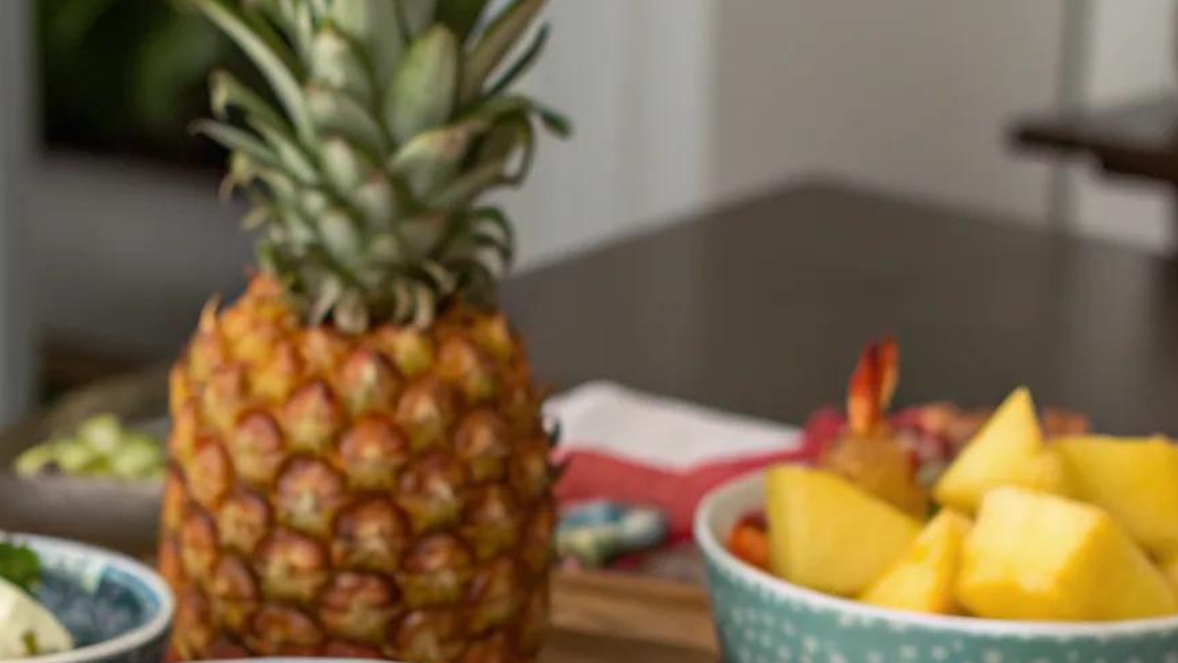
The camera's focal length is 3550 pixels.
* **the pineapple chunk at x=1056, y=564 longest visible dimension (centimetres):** 6.2
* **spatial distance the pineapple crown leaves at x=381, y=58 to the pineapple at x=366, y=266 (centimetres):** 6.4
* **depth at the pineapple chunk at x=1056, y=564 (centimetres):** 102.5
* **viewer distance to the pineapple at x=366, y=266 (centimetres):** 109.8
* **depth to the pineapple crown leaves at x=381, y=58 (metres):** 1.082
